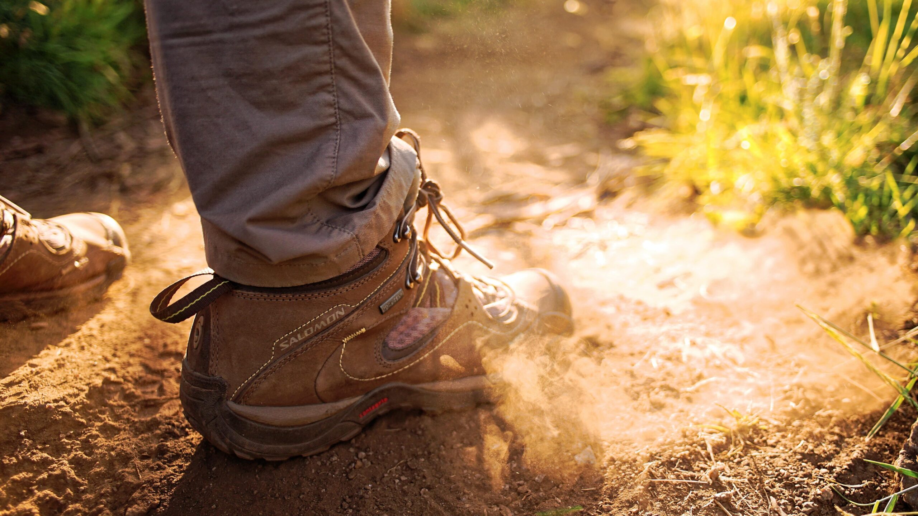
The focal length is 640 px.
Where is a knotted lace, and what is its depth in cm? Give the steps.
Pixel: (433, 213)
Opposite edges: (412, 130), (438, 261)
Span in pixels = sqrt((438 - 412)^2 + (261 - 130)^2) = 134 px
Real span: about 9.0 cm
Depth = focal length * real span / span in pixels = 640 * 9.0 / 134 = 43.0 cm
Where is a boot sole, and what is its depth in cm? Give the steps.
Pixel: (311, 433)
Opposite edges: (190, 422), (490, 400)
Span in pixels = sqrt((490 - 190)^2 + (422 - 400)^2) = 301 px
Real span: about 18.6 cm
Depth = focal length * real span / span in pixels = 640 * 18.6 / 301 = 39.5 cm
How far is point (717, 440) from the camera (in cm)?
41.6
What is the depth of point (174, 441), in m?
0.409
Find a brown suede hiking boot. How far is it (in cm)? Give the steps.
Pixel: (353, 342)
Opposite edges: (180, 393), (562, 290)
Span in pixels = sqrt((562 - 180)^2 + (393 - 290)^2) = 396 px
Real span: about 24.7 cm
Depth = focal length * real span / span in pixels = 640 * 24.7 / 396 = 39.9 cm
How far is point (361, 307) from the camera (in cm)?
39.0
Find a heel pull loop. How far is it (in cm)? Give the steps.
Pixel: (189, 299)
Opposite edges: (151, 313), (228, 280)
Span in pixels = sqrt((228 - 151)^2 + (313 - 280)^2) = 84 px
Real span: about 4.9 cm
Depth = focal length * real span / span in pixels = 640 * 4.9 / 84 = 37.3 cm
